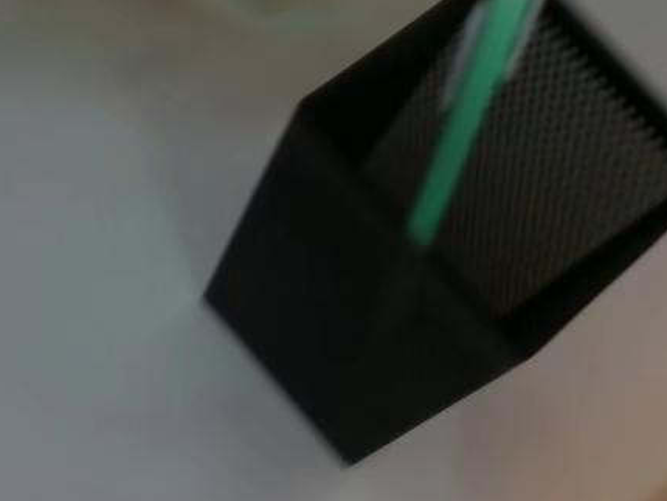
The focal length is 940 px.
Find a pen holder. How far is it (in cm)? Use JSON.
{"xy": [379, 331], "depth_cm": 22.4}
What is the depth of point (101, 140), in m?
0.308
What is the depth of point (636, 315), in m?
0.323
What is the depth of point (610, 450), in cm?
30.5
